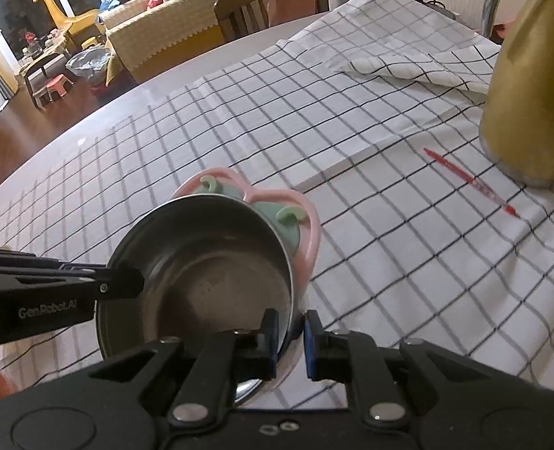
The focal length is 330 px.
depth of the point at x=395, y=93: 45.1 cm
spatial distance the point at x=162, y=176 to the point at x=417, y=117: 35.9 cm
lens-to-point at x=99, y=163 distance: 49.9 cm
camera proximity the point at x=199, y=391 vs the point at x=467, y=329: The point at x=199, y=391
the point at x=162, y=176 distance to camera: 43.9 cm
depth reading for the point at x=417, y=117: 41.1 cm
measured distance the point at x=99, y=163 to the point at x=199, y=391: 53.9 cm
